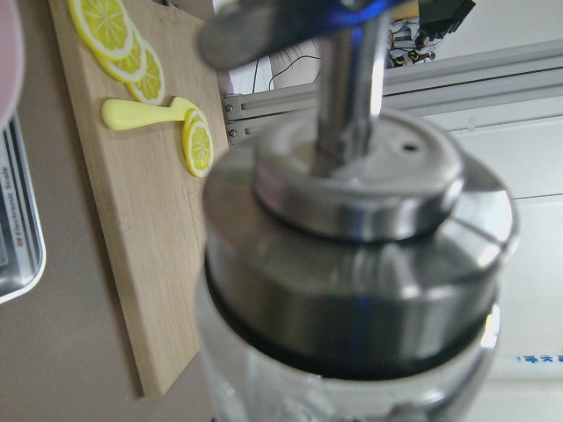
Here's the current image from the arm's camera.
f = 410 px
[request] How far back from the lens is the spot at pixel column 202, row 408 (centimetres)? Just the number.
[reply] 41.7
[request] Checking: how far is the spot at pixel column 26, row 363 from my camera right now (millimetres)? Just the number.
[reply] 230
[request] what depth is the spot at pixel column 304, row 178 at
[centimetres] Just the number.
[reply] 20.0
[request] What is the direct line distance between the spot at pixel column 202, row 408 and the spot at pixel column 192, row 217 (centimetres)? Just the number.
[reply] 19.7
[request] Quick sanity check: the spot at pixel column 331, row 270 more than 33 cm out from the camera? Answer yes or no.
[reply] no
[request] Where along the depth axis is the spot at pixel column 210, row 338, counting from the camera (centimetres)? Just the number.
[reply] 23.4
